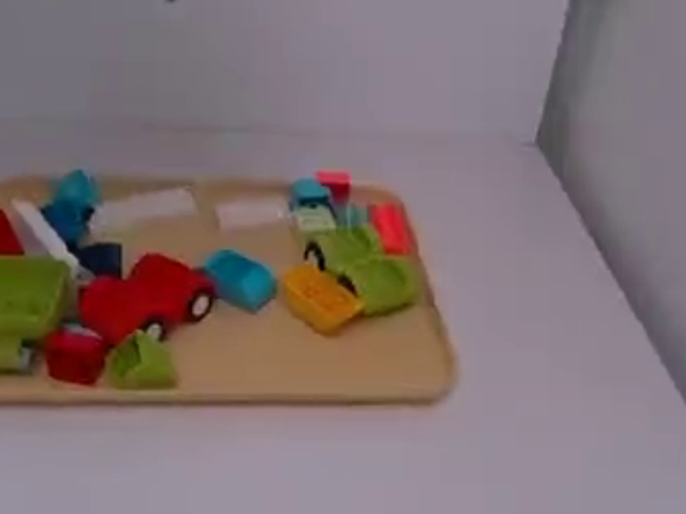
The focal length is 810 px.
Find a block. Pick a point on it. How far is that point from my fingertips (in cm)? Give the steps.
Where the fingertips would meet: pixel (327, 492), depth ≈ 9.5 cm
Block: pixel (244, 281), depth ≈ 61.2 cm
Ahead = object depth - fingertip depth = 61.2 - 9.5 = 51.7 cm
Right of the fingertips ≈ -6.0 cm
Down from the fingertips ≈ 2.9 cm
Total distance = √(ahead² + right² + down²) = √(51.7² + (-6.0)² + 2.9²) = 52.1 cm
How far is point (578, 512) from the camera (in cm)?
48.9
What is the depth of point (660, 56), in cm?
68.7
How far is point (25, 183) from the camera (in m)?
0.734
